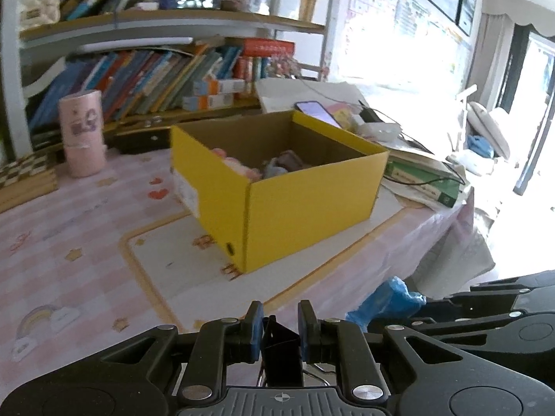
> What's the depth to the pink cylindrical holder at <79, 109>, in centimeters? A rough figure will do.
39 cm
> Give your best guess for how wide the yellow cardboard box at <261, 222> is. I need it in centimeters. A rough figure will do.
29 cm
> Work out how far the yellow cardboard box at <261, 222> is from the camera's viewpoint. I need it in centimeters. A rough figure will do.
29 cm
